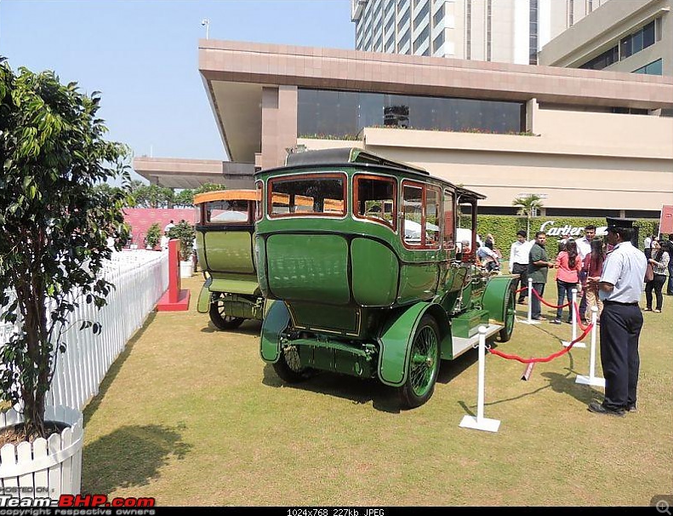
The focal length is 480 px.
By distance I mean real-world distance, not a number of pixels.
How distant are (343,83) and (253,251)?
2010 cm

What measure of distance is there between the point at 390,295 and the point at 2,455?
320cm

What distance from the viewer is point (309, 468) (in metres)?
3.84

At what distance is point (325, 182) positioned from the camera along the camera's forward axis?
468 centimetres

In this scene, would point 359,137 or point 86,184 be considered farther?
point 359,137

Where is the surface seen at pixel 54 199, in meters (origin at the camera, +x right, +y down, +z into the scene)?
(-1.63, -0.34, 2.75)

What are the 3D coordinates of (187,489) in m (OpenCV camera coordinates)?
(-1.10, 1.70, 3.51)

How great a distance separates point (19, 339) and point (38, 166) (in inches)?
43.2

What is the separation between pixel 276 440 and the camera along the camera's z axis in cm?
437

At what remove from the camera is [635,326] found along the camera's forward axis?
188 inches

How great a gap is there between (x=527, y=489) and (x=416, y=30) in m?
63.2

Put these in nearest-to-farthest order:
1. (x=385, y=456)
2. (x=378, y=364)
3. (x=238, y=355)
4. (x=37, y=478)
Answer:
(x=37, y=478)
(x=385, y=456)
(x=378, y=364)
(x=238, y=355)

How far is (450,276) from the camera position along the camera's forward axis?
6.32 metres

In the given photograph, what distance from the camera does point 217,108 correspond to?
3014 cm

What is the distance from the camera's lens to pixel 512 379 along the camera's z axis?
6.19 meters

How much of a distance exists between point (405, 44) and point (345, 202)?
220ft

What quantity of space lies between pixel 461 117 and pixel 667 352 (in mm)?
23569

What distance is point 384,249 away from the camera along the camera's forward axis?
4536 mm

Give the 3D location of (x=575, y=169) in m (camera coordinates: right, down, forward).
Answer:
(14.51, -5.35, 28.94)

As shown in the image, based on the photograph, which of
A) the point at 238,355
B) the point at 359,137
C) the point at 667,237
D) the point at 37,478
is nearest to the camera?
the point at 37,478

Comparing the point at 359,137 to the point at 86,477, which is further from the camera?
the point at 359,137

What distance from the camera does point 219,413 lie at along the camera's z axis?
5010 millimetres

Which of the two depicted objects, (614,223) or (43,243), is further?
(614,223)
